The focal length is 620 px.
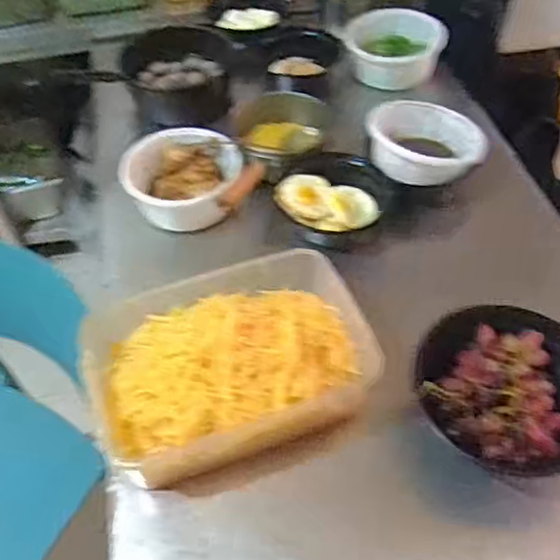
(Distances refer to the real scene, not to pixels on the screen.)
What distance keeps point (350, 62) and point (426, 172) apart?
31.0 centimetres

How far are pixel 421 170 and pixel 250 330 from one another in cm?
39.9

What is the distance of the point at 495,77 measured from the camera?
1329mm

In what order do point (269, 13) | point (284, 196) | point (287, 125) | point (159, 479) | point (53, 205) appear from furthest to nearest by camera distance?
point (53, 205) → point (269, 13) → point (287, 125) → point (284, 196) → point (159, 479)

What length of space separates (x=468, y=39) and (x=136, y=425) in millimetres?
1110

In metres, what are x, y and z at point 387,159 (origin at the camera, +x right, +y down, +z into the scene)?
(0.162, -0.181, 0.938)

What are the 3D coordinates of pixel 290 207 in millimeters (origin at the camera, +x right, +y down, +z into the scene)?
(15, -102, 876)

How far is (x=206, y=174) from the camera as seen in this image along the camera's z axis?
0.957m

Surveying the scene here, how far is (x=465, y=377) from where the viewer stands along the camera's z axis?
666 mm

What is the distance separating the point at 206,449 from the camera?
0.649 metres

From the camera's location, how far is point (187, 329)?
67.1cm

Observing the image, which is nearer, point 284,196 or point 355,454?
point 355,454

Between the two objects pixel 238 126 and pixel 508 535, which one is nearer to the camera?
pixel 508 535

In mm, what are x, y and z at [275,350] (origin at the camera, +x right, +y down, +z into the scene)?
(-4, 77, 674)

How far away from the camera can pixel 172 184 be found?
3.107ft

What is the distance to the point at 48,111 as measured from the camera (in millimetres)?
1625

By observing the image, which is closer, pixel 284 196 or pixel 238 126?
pixel 284 196

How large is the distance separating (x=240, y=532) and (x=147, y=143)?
0.548 m

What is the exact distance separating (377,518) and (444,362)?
19.0 cm

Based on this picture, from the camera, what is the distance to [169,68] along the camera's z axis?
111.6cm

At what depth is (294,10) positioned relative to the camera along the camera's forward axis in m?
1.191

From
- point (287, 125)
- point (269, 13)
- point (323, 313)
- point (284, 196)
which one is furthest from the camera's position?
point (269, 13)

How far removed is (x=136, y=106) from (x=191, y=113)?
0.096m
